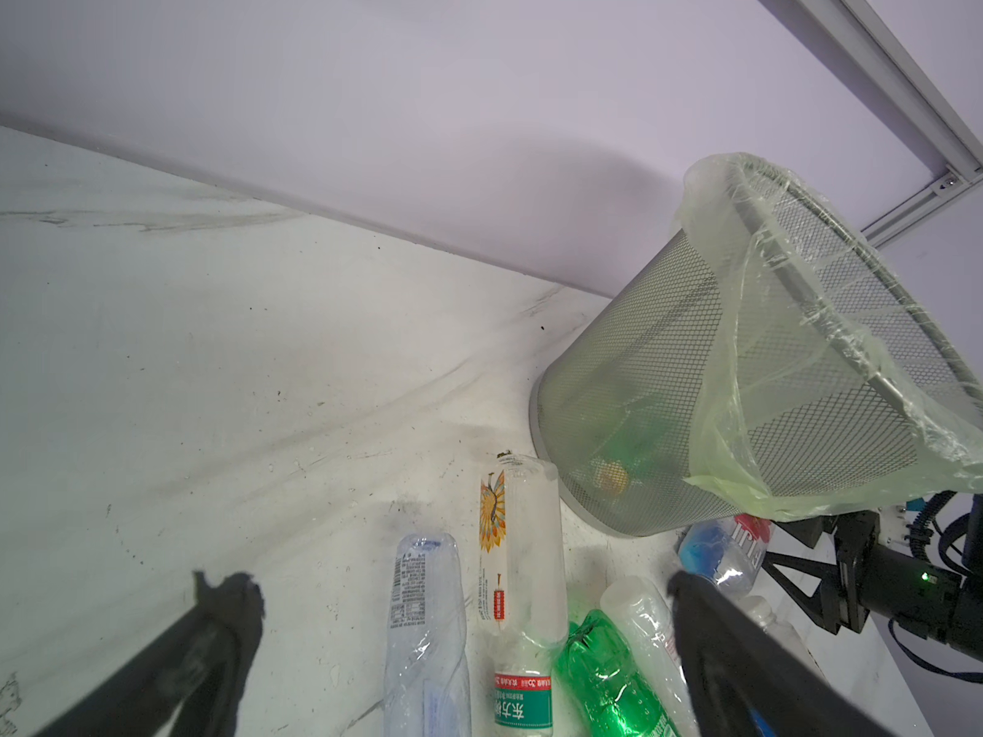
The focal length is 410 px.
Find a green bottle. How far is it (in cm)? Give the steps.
Location: (596, 669)
Edges: (578, 706), (638, 671)
Apparent span = sqrt((638 - 578)**2 + (706 - 671)**2) = 69 px
Actual span ~ 5.3 cm
Depth = focal length * actual span / apparent span = 410 * 5.3 / 69 = 31.5 cm
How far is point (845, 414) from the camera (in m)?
0.236
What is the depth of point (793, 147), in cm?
53.8
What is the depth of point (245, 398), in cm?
34.1
